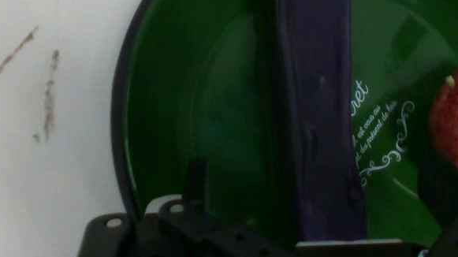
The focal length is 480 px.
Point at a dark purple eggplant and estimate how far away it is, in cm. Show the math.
Location: (311, 79)
Edges: (275, 87), (351, 82)
Size in the image = sqrt((351 - 275)^2 + (87 - 82)^2) = 76 px
Actual size: about 3.3 cm
Depth = focal length * actual size / size in the image = 480 * 3.3 / 76 = 20.8 cm
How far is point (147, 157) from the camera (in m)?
0.204
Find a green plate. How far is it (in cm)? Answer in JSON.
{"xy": [192, 85], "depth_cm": 22.9}
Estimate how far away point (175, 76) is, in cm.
22.3
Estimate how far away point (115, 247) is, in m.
0.117
